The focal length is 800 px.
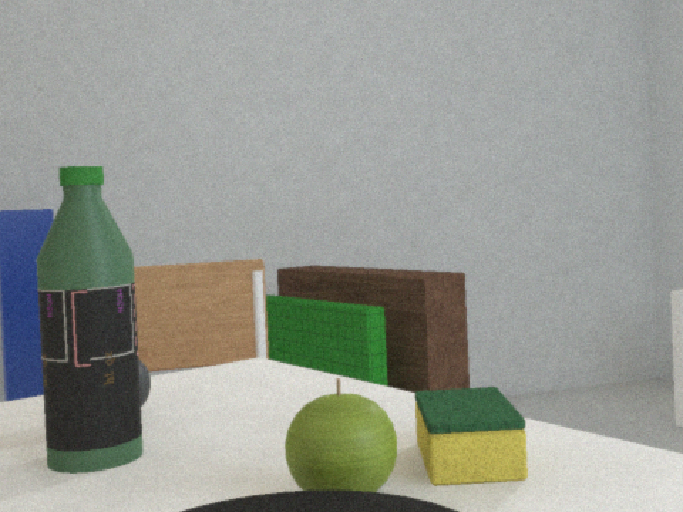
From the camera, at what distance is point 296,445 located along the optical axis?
1.523 ft

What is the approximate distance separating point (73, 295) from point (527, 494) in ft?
1.063

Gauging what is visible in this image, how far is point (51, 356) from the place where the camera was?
0.566 metres

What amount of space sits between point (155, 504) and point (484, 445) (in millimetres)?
202

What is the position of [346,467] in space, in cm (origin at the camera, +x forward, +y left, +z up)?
(45.2, -0.3, -11.7)

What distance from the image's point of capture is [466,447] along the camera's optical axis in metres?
0.494

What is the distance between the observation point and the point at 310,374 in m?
0.853

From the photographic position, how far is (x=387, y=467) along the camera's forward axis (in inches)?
18.37

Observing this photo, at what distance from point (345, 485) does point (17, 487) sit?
23.3cm

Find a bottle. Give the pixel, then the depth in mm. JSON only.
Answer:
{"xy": [88, 333], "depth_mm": 561}

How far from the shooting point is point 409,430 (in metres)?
0.623

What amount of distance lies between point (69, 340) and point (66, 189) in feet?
0.348

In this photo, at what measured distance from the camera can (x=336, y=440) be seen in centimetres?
45.4

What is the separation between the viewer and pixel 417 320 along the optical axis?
254.9 centimetres

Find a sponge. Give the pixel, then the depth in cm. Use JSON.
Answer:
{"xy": [470, 437], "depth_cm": 49.3}

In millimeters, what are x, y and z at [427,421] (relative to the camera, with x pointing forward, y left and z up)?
(503, -54, -103)
